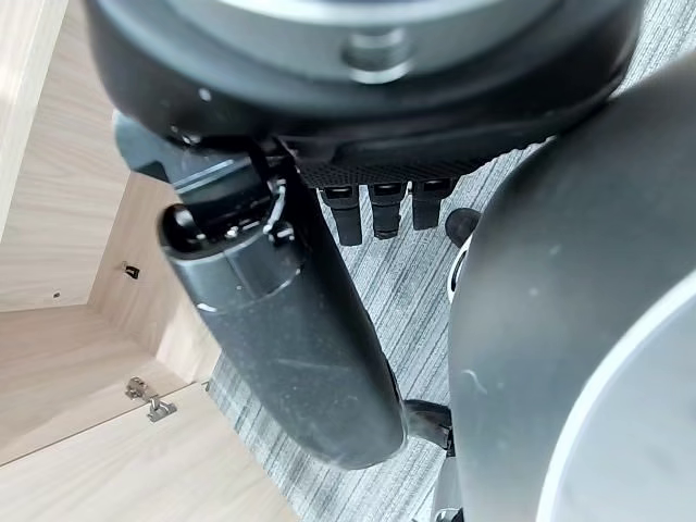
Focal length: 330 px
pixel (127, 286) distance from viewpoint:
25.3in
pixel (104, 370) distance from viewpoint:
21.7in
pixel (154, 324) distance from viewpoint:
24.9in
